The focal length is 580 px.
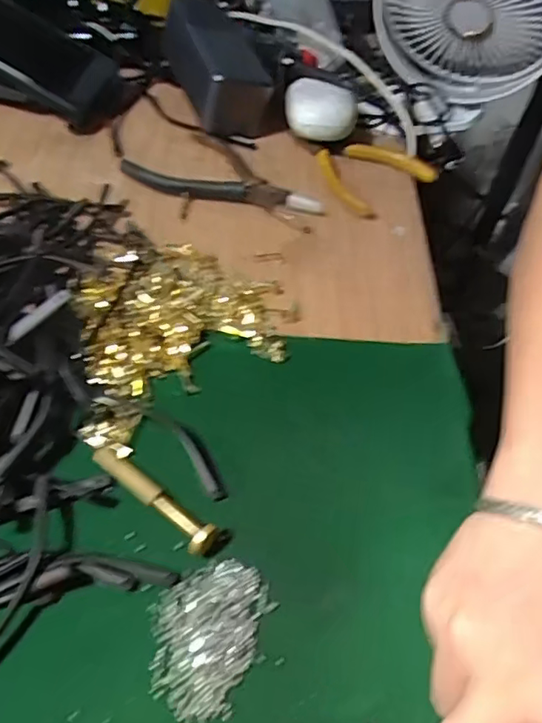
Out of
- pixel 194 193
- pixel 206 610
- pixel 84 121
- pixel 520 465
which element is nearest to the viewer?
pixel 520 465

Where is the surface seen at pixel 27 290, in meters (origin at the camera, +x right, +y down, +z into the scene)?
(-0.138, -0.041, 0.329)

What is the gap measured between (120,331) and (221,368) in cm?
6.4

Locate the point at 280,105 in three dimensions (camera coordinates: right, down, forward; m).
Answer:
(0.008, -0.216, 0.488)

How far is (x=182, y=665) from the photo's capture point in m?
0.237

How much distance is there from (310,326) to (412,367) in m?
0.069

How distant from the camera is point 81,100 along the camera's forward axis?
476mm

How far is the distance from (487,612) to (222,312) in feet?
0.744

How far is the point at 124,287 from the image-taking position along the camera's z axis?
1.194 feet

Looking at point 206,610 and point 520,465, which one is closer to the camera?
point 520,465

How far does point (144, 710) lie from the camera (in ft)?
0.747

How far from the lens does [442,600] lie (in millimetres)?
209

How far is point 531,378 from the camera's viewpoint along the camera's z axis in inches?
9.69

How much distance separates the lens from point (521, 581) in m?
0.194

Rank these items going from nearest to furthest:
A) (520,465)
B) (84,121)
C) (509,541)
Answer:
(509,541)
(520,465)
(84,121)

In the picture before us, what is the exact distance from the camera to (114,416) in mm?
300

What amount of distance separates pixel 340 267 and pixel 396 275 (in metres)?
0.039

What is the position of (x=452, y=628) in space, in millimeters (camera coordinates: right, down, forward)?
(62, 92, 199)

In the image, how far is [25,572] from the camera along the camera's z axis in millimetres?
248

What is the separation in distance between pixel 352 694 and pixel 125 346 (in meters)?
0.209

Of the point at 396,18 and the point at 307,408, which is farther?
the point at 396,18

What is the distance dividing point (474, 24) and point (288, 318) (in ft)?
1.046
